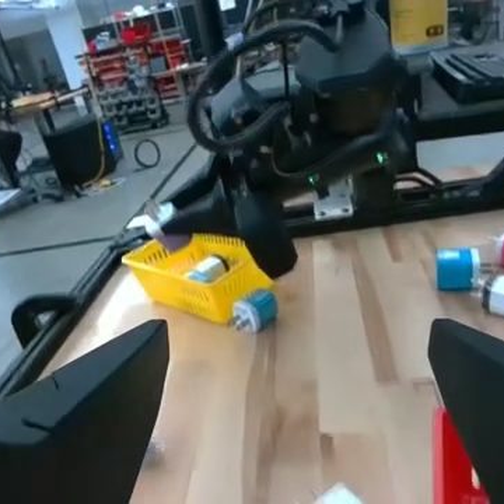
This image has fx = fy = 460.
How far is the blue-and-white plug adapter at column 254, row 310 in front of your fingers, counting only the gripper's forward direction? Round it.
Estimated 11 inches.
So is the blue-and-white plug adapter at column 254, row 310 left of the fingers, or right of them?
Going by the photo, left.
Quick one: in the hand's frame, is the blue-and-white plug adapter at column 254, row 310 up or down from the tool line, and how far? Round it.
It's 5 inches down.
